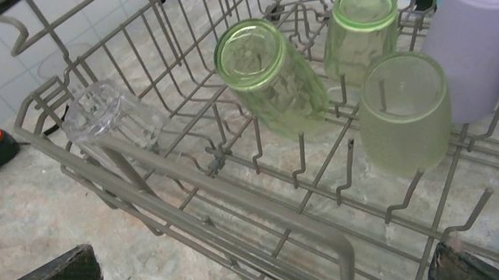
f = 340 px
The lateral move that lines the hand up with the lilac tumbler at (478, 24) is seventeen centimetres to the right.
Along the tool axis, the dish rack at (259, 186) sits beyond the tool tip by twenty-five centimetres.
